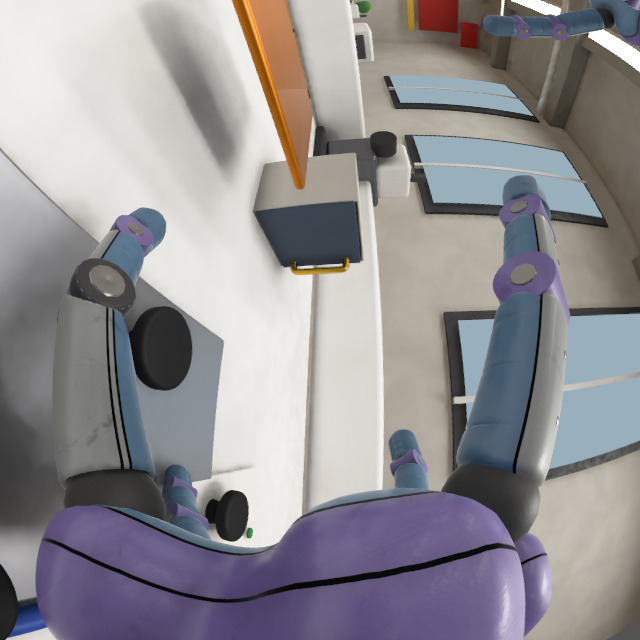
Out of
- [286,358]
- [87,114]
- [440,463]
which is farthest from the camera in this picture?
[440,463]

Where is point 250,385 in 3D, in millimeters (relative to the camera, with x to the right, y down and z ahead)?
(-98, 92, 400)

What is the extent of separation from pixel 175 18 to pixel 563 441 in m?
2.37

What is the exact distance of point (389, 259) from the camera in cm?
212.4

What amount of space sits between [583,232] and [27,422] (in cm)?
333.6

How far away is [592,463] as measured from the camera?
124.1 cm

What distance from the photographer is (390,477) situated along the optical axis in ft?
5.13

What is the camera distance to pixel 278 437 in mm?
506

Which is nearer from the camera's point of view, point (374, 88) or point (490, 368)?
point (490, 368)

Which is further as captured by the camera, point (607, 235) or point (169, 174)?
point (607, 235)

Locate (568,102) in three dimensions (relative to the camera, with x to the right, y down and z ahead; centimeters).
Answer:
(328.7, -287.7, 211.4)

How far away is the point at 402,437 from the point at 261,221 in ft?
1.21

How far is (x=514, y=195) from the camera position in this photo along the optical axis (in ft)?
0.32

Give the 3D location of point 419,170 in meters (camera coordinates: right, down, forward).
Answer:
(0.930, -1.398, 2.407)

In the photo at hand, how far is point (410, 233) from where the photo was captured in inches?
85.97

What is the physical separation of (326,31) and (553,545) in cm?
296.9

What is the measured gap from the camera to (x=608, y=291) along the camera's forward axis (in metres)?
1.68

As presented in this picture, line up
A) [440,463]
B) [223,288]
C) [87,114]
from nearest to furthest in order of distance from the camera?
[87,114] → [223,288] → [440,463]

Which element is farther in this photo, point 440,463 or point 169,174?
point 440,463

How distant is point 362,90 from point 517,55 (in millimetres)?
3181

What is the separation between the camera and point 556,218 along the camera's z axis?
198.8 cm

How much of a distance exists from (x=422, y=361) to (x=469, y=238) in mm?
1097

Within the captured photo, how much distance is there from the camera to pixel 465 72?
130.82 inches
